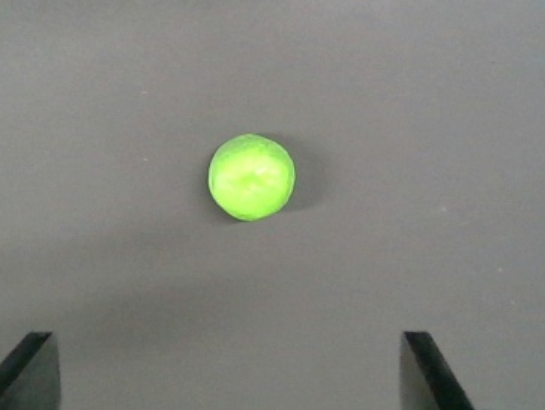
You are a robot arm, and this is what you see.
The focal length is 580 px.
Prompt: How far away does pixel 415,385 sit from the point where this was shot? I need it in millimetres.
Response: approximately 139 mm

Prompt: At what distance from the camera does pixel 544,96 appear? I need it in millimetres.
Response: approximately 546 mm

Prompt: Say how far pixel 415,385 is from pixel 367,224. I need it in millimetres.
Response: approximately 437 mm

